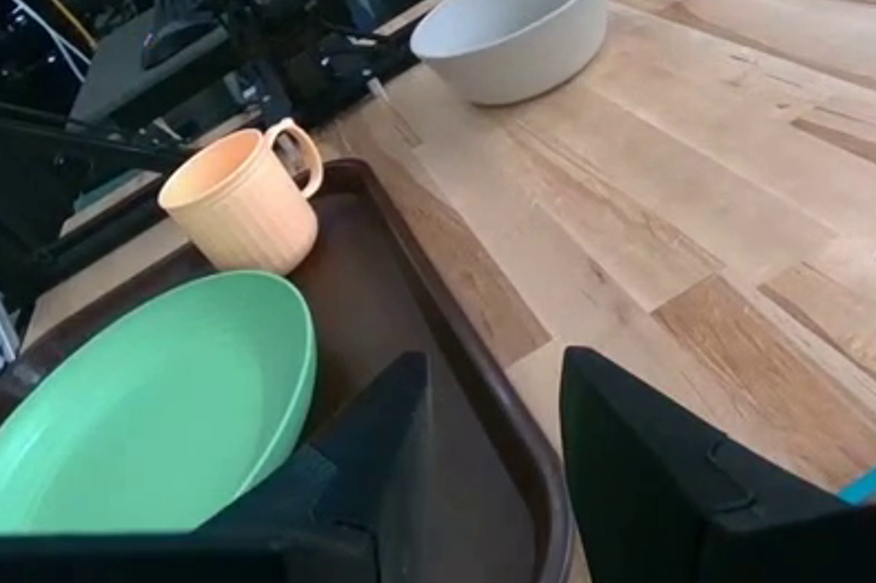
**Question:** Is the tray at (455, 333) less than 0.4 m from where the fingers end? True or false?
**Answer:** true

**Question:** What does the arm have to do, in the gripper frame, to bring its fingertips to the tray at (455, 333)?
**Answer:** right 0.007 m; down 0.114 m; forward 0.240 m

